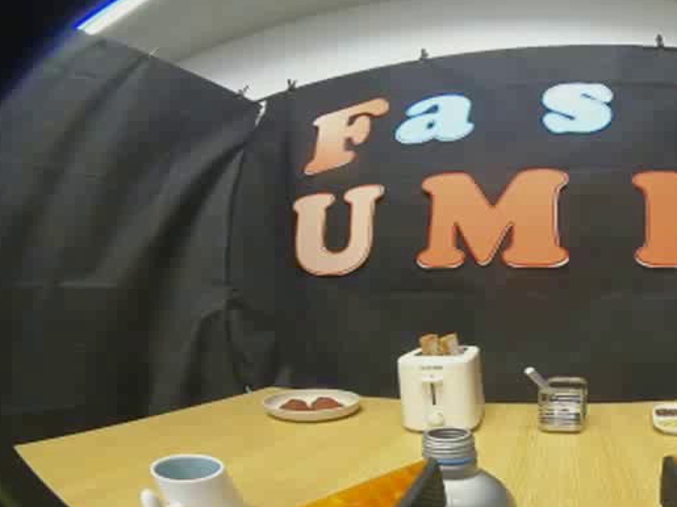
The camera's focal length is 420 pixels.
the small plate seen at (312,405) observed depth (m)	0.908
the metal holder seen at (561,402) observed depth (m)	0.583
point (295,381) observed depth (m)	1.249
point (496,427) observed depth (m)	0.681
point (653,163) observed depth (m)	0.777
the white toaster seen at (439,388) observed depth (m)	0.694
